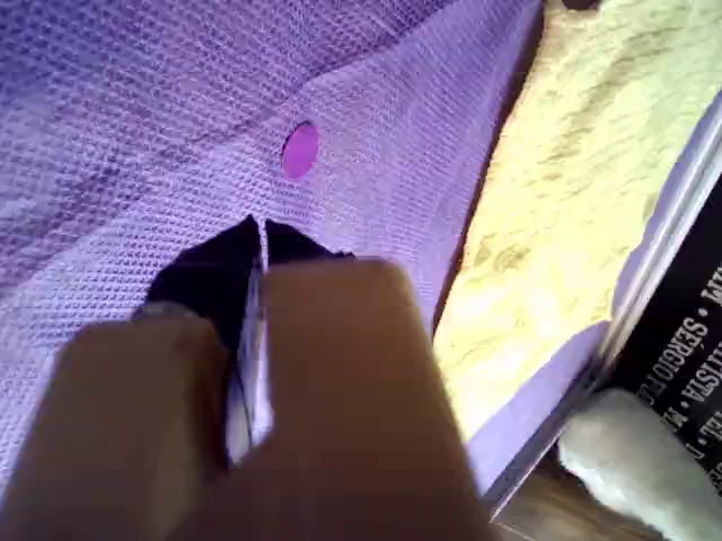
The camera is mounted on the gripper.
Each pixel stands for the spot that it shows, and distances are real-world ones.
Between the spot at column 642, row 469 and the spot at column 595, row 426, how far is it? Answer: 7.3 centimeters
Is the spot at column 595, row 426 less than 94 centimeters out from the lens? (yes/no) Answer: yes
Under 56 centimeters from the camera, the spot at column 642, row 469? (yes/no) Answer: no
